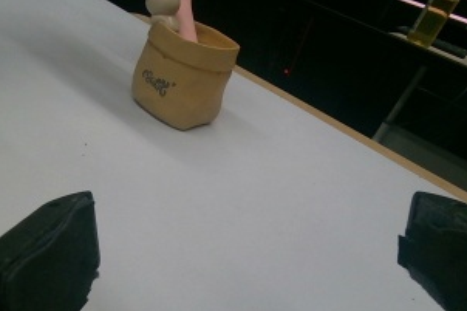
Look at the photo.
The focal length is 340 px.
For a narrow frame that holds only half the photo, right or left, which half should go in so the bottle at (433, 17) is excluded? -> left
Using clock directions with 12 straight ahead, is the bottle at (433, 17) nearer 3 o'clock or 9 o'clock for someone behind the camera facing the same way? -> 3 o'clock
